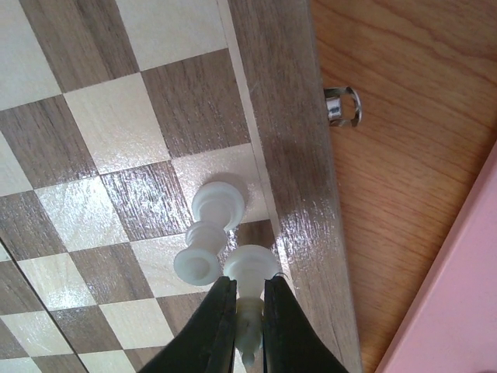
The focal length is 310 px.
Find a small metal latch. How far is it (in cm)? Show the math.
Position in the image: (334, 93)
Edge pixels: (342, 87), (342, 126)
Size in the image = 126 - 87 = 39 px
Actual size ~ 1.4 cm
Depth = focal length * actual size / size in the image = 310 * 1.4 / 39 = 11.1 cm
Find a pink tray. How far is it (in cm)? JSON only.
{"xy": [446, 334], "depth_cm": 15.8}
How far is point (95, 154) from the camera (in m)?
0.11
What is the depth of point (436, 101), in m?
0.12
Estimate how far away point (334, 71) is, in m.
0.11
